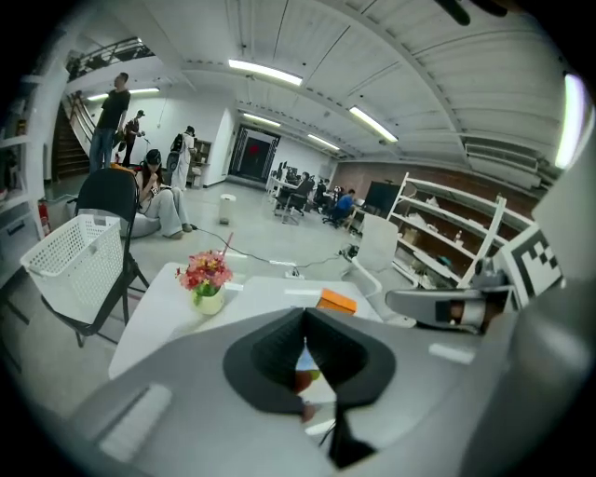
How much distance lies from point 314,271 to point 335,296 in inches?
42.75

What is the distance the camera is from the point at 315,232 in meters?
2.948

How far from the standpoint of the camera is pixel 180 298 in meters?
0.364

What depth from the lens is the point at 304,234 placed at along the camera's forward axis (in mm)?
2633

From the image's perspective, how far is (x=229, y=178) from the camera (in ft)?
15.973

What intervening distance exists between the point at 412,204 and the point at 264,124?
212.78 inches

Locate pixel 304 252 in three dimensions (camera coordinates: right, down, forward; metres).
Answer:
(0.027, 0.194, 1.969)

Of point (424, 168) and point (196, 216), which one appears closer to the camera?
point (196, 216)

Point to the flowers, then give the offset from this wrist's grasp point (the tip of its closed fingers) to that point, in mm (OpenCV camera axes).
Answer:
(207, 280), offset (-253, 57, 204)

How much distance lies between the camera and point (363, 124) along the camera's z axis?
8.363 ft

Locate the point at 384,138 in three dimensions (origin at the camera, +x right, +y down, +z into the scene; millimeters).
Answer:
(2018, -2467, 2738)

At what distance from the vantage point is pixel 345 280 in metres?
1.015

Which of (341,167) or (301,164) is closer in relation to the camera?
(301,164)

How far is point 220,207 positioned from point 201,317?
1771 mm

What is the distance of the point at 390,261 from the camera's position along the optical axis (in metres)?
1.070

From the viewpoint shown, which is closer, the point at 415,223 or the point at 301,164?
the point at 415,223

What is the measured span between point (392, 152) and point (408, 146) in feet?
1.548

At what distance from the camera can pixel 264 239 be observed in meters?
1.910
